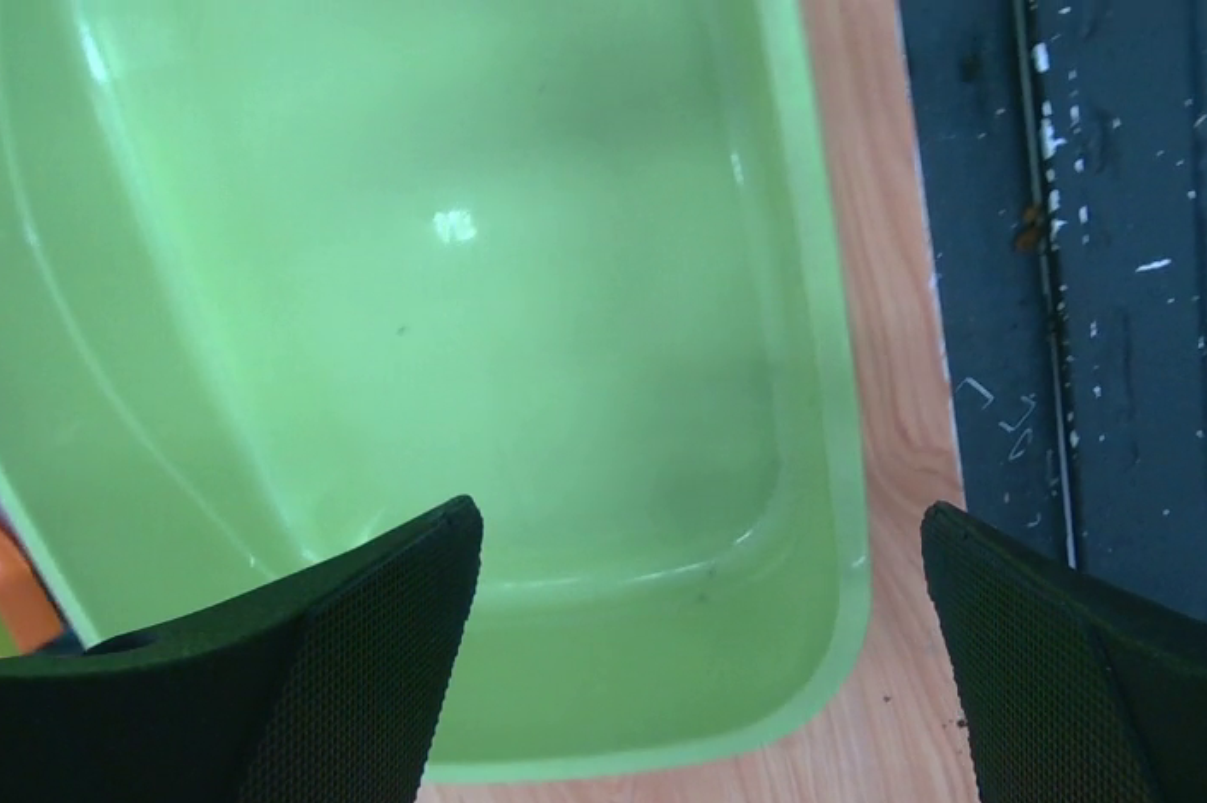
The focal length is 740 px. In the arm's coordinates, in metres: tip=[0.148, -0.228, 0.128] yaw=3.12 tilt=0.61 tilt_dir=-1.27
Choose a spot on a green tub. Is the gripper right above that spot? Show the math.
Green tub: pixel (399, 246)
Where the gripper would land: (777, 375)
Offset right in the image ≈ -0.143 m
Offset up in the image ≈ 0.040 m
Image right, in the arm's axes = (cos(yaw), sin(yaw)) = (cos(3.12), sin(3.12)) = (-1.000, 0.022)
Image up, in the arm's axes = (-sin(yaw), cos(yaw)) = (-0.022, -1.000)
Move = offset right × image right + offset up × image up = -0.143 × (-1.000, 0.022) + 0.040 × (-0.022, -1.000) = (0.142, -0.043) m
Goal = tip + move = (0.148, -0.228) + (0.142, -0.043) = (0.290, -0.271) m
Distance to move = √(0.142² + (-0.043)²) = 0.148 m
Lined up (within 0.02 m)? 0.148 ≥ 0.02, so no
